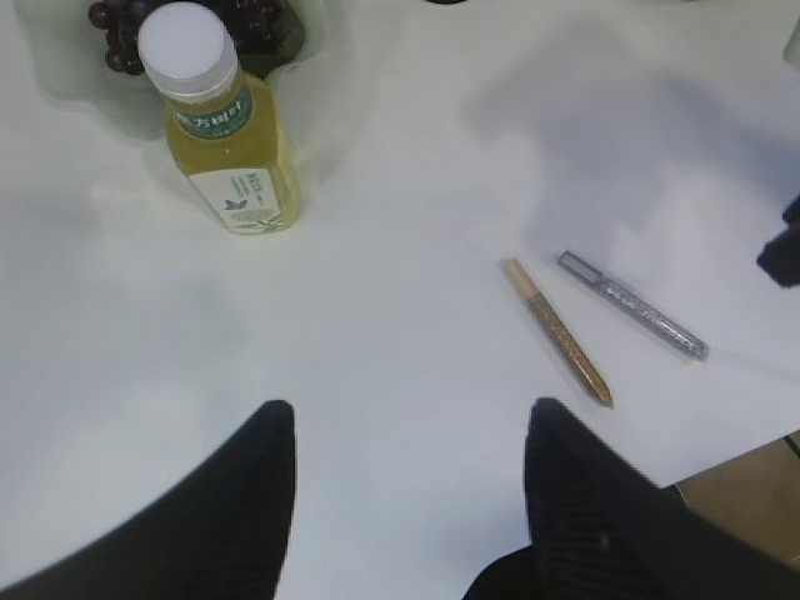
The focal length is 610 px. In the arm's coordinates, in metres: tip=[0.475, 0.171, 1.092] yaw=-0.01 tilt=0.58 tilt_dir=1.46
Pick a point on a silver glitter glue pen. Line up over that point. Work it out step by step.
Silver glitter glue pen: at (654, 319)
Spot straight below the gripper: (376, 418)
Gap right in the picture: about 0.205 m
Gap up in the picture: about 0.073 m
Picture right, in the arm's axes = (cos(yaw), sin(yaw)) = (cos(-0.01), sin(-0.01)) = (1.000, -0.010)
Picture up, in the arm's axes = (-sin(yaw), cos(yaw)) = (0.010, 1.000)
Move = gap right * picture right + gap up * picture up = 0.205 * (1.000, -0.010) + 0.073 * (0.010, 1.000) = (0.206, 0.071) m
Goal = tip + move = (0.475, 0.171) + (0.206, 0.071) = (0.681, 0.242) m
Distance to move = sqrt(0.206^2 + 0.071^2) = 0.218 m
Lined up already (within 0.02 m)? 0.218 >= 0.02, so no
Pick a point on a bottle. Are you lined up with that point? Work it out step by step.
Bottle: at (226, 140)
Spot straight below the gripper: (376, 418)
Gap right in the picture: about -0.083 m
Gap up in the picture: about 0.144 m
Picture right, in the arm's axes = (cos(yaw), sin(yaw)) = (cos(-0.01), sin(-0.01)) = (1.000, -0.010)
Picture up, in the arm's axes = (-sin(yaw), cos(yaw)) = (0.010, 1.000)
Move = gap right * picture right + gap up * picture up = -0.083 * (1.000, -0.010) + 0.144 * (0.010, 1.000) = (-0.082, 0.145) m
Goal = tip + move = (0.475, 0.171) + (-0.082, 0.145) = (0.393, 0.316) m
Distance to move = sqrt((-0.082)^2 + 0.145^2) = 0.167 m
Lined up (within 0.02 m)? 0.167 >= 0.02, so no
